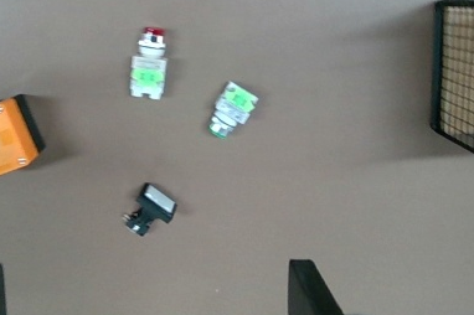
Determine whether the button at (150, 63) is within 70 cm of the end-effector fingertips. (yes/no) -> Yes.
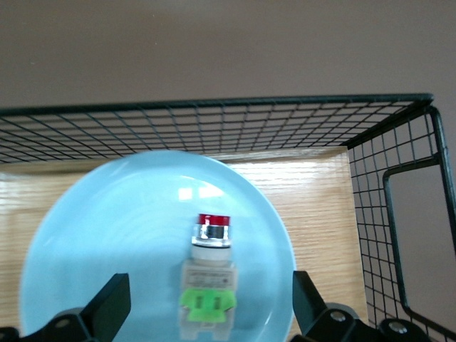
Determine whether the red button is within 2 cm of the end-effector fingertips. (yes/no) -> No.
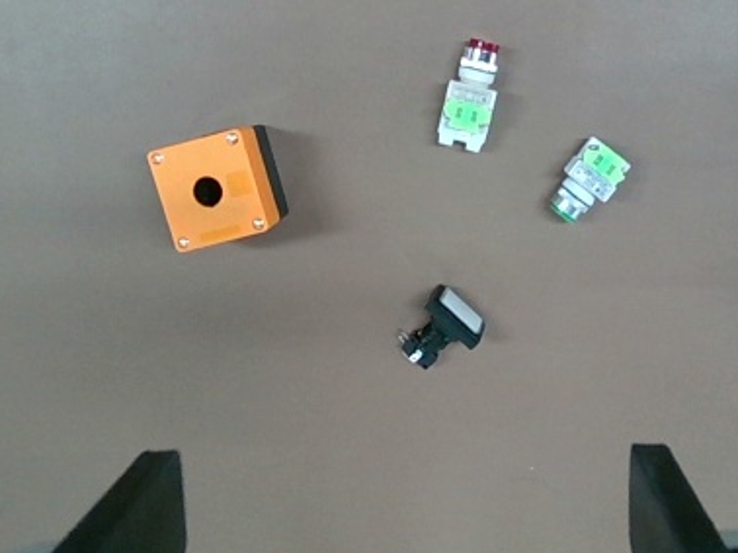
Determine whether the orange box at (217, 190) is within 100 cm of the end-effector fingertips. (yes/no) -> Yes.
